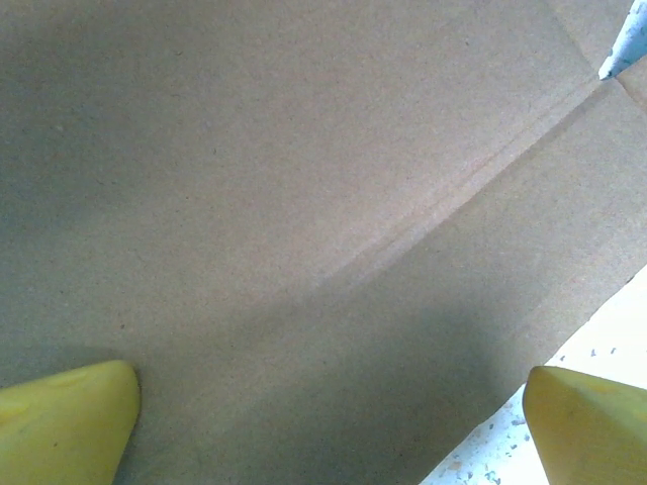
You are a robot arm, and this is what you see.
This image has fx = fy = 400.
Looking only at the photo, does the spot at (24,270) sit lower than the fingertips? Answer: No.
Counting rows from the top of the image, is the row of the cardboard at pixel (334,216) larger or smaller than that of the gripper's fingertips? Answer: Smaller.
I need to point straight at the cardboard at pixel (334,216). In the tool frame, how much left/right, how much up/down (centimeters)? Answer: 0.1 cm to the right / 3.0 cm up.
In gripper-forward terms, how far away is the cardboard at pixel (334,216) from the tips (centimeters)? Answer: About 3.1 cm.
